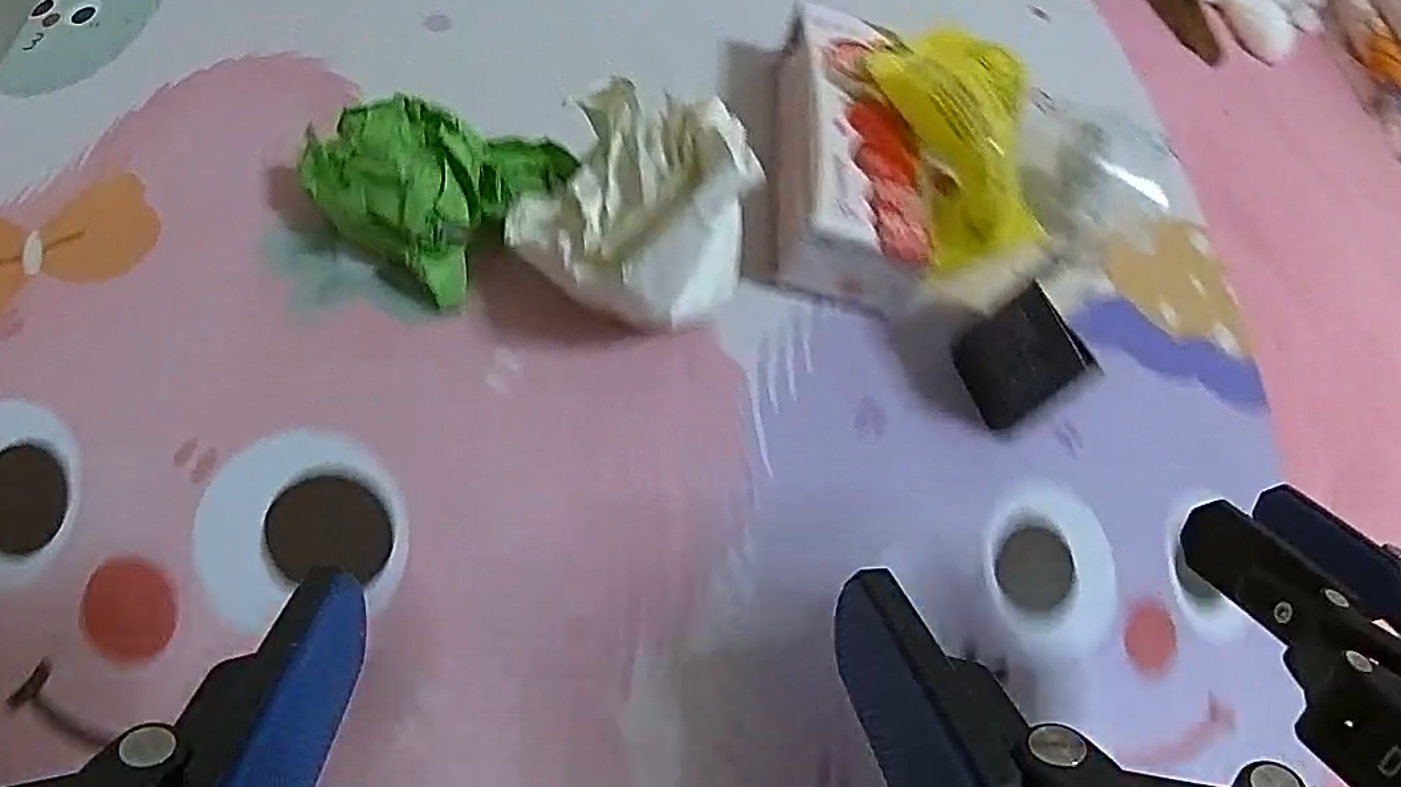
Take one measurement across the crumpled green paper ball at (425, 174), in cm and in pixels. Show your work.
Real size ≈ 5.8 cm
Edge pixels: (364, 258), (464, 121)
Size in pixels = √((464 − 364)² + (258 − 121)²) = 170 px
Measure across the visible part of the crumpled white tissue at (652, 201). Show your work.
Real size ≈ 7.6 cm
Edge pixels: (589, 308), (715, 96)
Size in pixels = √((715 − 589)² + (308 − 96)²) = 247 px
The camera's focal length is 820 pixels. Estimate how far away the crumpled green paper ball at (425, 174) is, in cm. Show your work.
Depth = focal length × real size ÷ size in pixels = 820 × 5.8 ÷ 170 = 28.0 cm
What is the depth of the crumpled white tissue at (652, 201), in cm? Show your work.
Depth = focal length × real size ÷ size in pixels = 820 × 7.6 ÷ 247 = 25.2 cm
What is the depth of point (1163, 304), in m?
0.33
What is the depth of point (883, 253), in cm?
26.7
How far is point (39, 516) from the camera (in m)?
0.22
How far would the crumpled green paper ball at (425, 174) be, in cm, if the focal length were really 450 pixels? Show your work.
Depth = focal length × real size ÷ size in pixels = 450 × 5.8 ÷ 170 = 15.4 cm
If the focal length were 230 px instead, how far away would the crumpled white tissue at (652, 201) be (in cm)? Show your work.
Depth = focal length × real size ÷ size in pixels = 230 × 7.6 ÷ 247 = 7.1 cm
